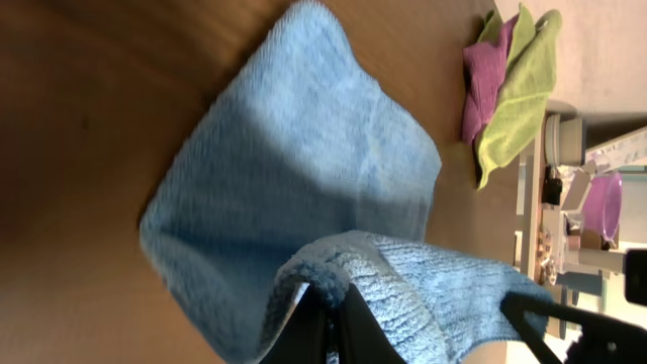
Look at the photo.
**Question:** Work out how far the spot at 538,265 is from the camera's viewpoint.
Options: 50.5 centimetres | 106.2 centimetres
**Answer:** 106.2 centimetres

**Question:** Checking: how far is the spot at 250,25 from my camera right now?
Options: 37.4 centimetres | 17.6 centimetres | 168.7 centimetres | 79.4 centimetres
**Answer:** 17.6 centimetres

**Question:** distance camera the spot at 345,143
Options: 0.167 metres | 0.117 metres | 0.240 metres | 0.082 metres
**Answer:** 0.240 metres

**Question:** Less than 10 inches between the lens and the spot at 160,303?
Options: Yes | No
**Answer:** Yes

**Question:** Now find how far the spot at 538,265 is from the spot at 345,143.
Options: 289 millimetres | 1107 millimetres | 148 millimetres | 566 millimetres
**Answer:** 1107 millimetres

